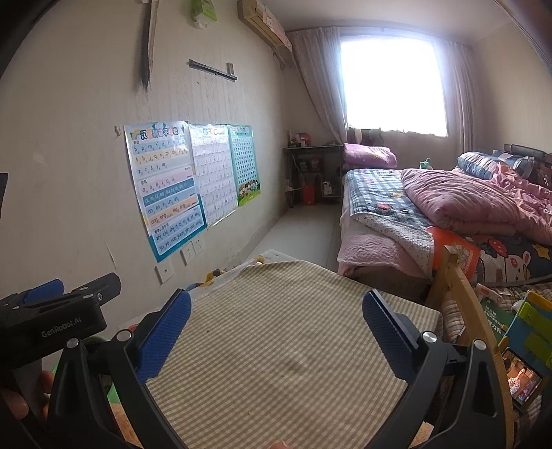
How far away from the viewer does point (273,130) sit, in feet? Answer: about 7 feet
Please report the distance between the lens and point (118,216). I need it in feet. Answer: about 2 feet
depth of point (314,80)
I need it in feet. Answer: about 7 feet
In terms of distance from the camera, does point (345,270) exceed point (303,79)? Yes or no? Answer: no
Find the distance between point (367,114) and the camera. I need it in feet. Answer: about 7 feet
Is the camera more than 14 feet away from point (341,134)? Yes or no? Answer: no
